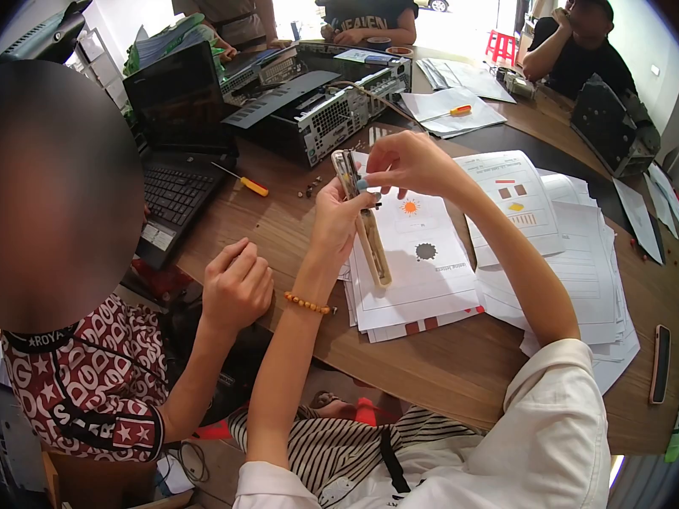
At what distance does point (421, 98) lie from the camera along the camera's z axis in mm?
496

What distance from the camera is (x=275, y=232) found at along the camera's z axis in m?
0.383

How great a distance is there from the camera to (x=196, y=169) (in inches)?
18.17

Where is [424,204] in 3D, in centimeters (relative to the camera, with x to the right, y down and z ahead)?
(12.2, -7.2, 35.9)

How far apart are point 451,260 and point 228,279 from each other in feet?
0.890

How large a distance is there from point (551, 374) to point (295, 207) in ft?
1.311

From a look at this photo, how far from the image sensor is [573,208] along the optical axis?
280mm

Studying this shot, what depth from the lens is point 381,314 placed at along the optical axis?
0.294 m

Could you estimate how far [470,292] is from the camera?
0.940 feet

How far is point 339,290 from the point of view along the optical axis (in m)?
0.325

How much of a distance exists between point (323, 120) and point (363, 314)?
0.300 m

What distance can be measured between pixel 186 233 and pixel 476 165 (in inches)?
19.75

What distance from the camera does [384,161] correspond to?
11.36 inches

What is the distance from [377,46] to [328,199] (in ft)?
2.508

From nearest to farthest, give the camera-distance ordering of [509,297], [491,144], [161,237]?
[509,297] < [161,237] < [491,144]

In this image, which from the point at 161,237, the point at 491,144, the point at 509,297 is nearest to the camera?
the point at 509,297

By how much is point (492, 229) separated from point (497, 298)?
0.113 m

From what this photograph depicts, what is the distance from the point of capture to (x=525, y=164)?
33.1 cm

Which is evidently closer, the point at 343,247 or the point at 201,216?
the point at 343,247

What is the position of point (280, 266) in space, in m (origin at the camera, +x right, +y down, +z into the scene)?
(-0.081, 0.016, 0.352)

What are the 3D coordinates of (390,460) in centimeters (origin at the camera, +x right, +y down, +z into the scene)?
(9.2, 36.9, 35.6)

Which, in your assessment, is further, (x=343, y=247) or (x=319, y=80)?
(x=319, y=80)

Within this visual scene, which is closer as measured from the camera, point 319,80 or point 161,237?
point 161,237
